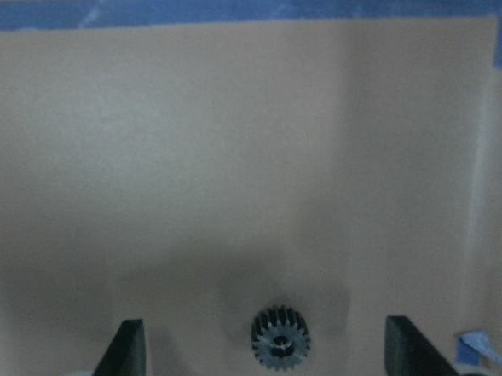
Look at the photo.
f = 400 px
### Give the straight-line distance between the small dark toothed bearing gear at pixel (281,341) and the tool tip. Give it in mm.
12 millimeters

